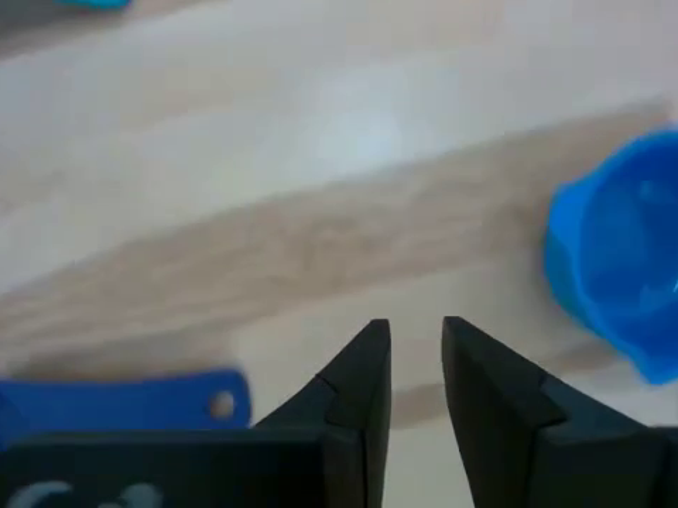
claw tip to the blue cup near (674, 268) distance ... 13 cm.
